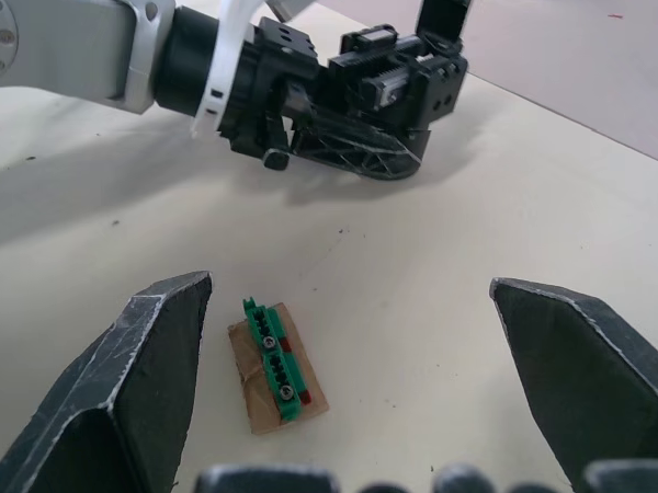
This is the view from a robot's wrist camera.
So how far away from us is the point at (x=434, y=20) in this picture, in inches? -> About 8.7 inches.
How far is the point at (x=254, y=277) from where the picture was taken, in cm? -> About 19.6 centimeters.
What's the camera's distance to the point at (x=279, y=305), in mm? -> About 186 millimeters.
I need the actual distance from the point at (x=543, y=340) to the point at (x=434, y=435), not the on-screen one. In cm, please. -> About 8.7 centimeters.
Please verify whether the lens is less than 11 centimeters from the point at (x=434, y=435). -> No.
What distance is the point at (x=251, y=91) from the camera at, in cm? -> About 18.9 centimeters.
